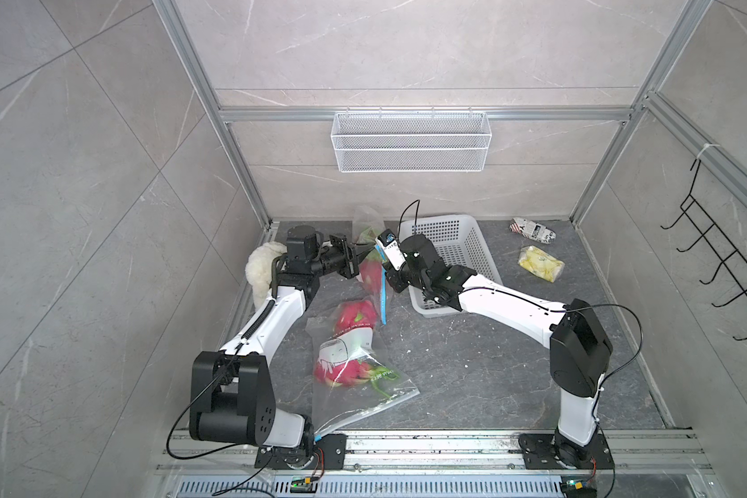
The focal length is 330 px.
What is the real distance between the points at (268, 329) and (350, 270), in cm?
27.0
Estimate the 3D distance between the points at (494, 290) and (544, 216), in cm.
78.9
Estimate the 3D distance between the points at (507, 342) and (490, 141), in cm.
56.0
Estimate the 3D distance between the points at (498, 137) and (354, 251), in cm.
59.2
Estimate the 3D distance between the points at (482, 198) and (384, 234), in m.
0.59
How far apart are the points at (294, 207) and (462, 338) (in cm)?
77.9
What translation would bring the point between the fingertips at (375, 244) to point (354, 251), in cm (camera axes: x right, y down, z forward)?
-4.3, 1.7, -7.2
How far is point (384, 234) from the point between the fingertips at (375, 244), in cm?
9.2
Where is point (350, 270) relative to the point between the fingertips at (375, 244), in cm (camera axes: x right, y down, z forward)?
-5.3, 6.1, -6.5
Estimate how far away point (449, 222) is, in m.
1.10
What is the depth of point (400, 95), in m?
0.91
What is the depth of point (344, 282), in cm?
105.3
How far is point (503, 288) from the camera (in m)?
0.58
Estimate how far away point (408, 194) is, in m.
1.18
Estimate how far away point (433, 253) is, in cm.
65.8
